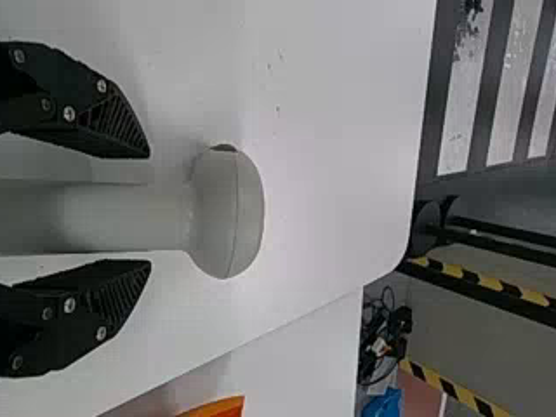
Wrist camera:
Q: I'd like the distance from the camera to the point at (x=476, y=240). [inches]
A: Maybe 74.2 inches.
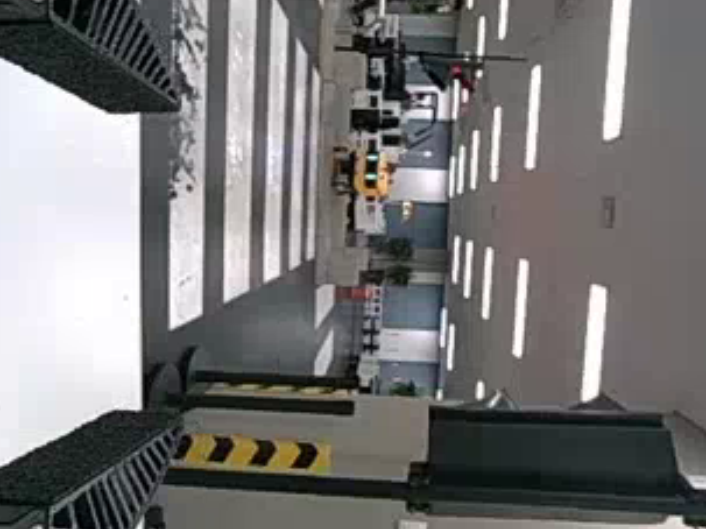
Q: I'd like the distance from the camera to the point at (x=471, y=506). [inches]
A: Maybe 57.5 inches.
